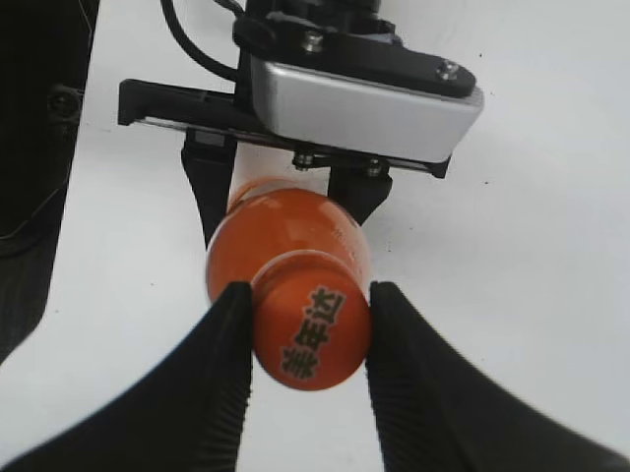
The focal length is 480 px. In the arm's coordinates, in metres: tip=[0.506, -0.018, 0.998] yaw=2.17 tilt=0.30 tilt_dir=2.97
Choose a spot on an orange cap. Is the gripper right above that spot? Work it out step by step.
Orange cap: pixel (312, 333)
Spot straight below the gripper: (312, 319)
Offset right in the image: about -0.003 m
Offset up in the image: about 0.001 m
Image right, in the arm's axes = (cos(yaw), sin(yaw)) = (cos(2.17), sin(2.17)) = (-0.564, 0.826)
Image up, in the arm's axes = (-sin(yaw), cos(yaw)) = (-0.826, -0.564)
Move = offset right * image right + offset up * image up = -0.003 * (-0.564, 0.826) + 0.001 * (-0.826, -0.564) = (0.001, -0.003) m
New position = tip + move = (0.506, -0.018) + (0.001, -0.003) = (0.507, -0.021) m
Distance to move = sqrt(0.001^2 + (-0.003)^2) = 0.003 m
Lined up (within 0.02 m)? 0.003 < 0.02, so yes
